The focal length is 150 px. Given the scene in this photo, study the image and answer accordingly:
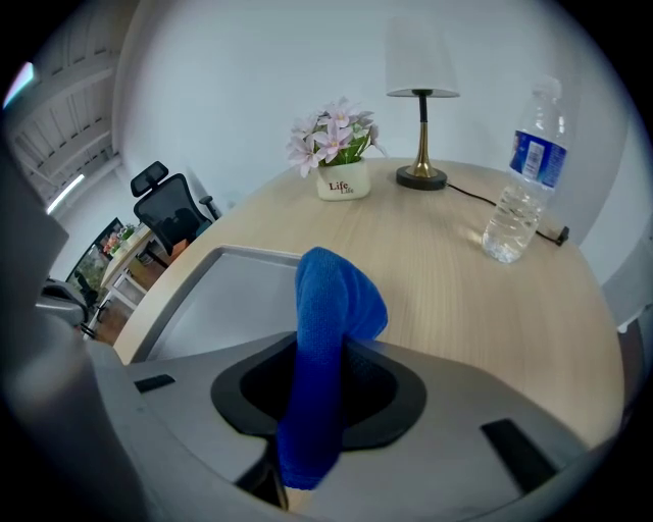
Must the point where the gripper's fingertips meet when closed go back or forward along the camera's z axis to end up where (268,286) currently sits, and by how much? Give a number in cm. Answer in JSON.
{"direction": "forward", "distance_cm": 7.8}

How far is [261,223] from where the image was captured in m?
0.34

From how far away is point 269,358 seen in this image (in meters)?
0.06

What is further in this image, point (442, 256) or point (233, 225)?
point (233, 225)

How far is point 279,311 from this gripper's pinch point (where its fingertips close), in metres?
0.07

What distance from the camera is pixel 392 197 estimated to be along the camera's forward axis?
0.30 metres

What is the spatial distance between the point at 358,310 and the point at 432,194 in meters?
0.33

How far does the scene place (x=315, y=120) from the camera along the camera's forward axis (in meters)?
0.20

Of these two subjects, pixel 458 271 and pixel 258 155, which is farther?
pixel 258 155

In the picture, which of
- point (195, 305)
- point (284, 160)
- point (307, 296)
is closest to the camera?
point (307, 296)

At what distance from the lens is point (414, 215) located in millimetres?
245

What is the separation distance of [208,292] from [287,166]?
770 millimetres

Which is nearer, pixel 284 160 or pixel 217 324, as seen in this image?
pixel 217 324

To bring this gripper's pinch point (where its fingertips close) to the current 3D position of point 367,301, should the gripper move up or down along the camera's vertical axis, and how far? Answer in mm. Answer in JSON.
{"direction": "up", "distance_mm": 20}

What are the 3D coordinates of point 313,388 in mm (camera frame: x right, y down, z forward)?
(-5, 72, 71)

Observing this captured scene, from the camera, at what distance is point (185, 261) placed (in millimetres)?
317

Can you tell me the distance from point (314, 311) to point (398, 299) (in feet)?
0.34

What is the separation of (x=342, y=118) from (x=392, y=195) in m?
0.19

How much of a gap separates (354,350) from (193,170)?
175.4 centimetres

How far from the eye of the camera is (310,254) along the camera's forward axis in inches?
4.85

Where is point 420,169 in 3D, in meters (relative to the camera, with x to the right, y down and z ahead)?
(0.238, -0.218, 0.306)

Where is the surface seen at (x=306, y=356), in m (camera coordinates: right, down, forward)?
(-0.009, 0.054, 0.077)

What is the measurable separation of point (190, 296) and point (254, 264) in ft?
0.42

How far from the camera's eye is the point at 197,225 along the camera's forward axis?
1125 millimetres

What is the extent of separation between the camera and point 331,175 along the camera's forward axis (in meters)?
0.30

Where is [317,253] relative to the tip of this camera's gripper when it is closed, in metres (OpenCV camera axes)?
(0.003, -0.058, 0.016)

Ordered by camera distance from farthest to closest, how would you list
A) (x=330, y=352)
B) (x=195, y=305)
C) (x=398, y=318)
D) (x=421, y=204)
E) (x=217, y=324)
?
(x=421, y=204), (x=195, y=305), (x=217, y=324), (x=398, y=318), (x=330, y=352)
